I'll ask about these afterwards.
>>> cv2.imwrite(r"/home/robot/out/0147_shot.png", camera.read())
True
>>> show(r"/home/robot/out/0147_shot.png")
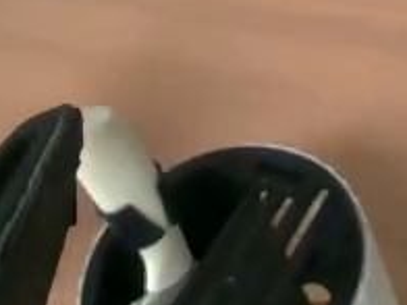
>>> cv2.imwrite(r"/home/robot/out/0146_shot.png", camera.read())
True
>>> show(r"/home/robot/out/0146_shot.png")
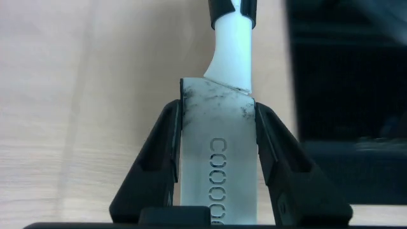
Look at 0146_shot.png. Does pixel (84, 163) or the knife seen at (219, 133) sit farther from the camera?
Pixel (84, 163)

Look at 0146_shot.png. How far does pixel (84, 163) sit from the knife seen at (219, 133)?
About 0.150 metres

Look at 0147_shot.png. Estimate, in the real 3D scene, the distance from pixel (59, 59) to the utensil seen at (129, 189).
About 0.664 metres

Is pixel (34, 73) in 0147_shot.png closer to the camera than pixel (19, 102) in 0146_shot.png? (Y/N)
N

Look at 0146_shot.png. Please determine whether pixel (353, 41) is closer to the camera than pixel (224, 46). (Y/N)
N

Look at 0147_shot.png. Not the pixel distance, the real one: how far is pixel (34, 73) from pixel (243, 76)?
About 0.296 metres

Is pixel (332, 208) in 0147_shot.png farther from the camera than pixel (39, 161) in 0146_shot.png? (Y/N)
Y

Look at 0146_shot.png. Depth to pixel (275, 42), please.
About 0.244 metres

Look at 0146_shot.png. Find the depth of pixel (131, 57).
About 0.231 metres

